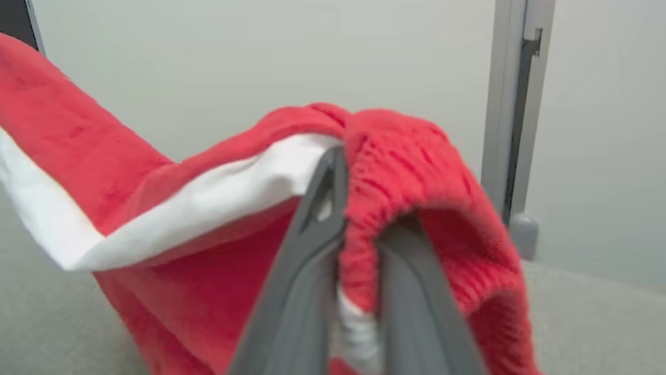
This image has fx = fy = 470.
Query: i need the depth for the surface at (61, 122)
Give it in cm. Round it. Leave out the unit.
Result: 21
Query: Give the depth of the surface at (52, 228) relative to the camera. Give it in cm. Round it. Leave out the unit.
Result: 18
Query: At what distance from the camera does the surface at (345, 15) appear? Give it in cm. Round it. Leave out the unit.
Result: 65
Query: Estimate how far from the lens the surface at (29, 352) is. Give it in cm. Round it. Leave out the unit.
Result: 31
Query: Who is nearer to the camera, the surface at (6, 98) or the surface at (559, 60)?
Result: surface at (6, 98)
